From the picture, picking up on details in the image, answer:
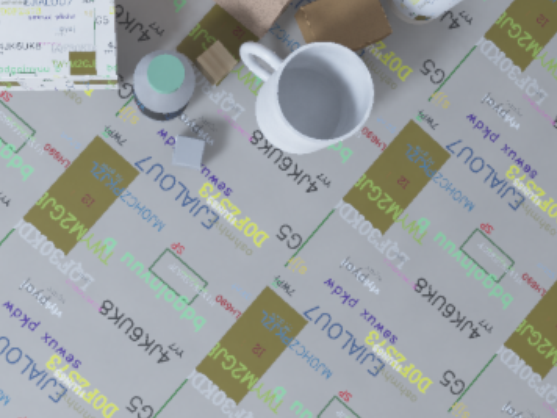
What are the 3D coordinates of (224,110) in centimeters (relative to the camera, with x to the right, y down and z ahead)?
(-5.1, -9.3, 77.7)

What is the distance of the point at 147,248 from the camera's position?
76.2cm

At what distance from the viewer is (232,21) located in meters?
0.779

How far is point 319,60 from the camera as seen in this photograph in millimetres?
745

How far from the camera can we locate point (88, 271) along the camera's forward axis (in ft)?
2.467

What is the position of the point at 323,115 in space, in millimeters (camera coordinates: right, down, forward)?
(42, -89, 789)

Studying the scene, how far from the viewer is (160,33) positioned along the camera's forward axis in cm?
76.7

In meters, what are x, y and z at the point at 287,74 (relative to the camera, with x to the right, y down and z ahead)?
(0.008, -0.127, 0.784)

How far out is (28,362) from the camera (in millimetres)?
741

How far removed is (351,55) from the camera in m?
0.694

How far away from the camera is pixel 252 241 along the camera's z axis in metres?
0.779

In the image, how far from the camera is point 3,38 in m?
0.676

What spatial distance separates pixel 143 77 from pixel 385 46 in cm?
25.6
